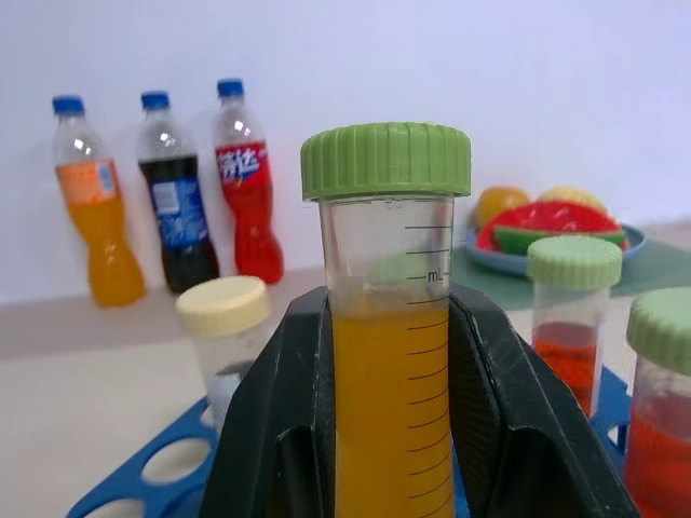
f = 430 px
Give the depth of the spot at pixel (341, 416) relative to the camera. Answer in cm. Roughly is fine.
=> Approximately 9 centimeters.
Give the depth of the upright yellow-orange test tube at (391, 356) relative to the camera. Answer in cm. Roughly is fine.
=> Approximately 8 centimeters.
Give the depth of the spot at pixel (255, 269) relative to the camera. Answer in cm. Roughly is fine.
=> Approximately 55 centimeters.
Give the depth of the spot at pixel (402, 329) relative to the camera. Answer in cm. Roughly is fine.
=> Approximately 8 centimeters.
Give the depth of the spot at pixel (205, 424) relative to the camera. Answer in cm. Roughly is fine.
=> Approximately 21 centimeters.
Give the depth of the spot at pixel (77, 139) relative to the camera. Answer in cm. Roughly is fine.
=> Approximately 50 centimeters.
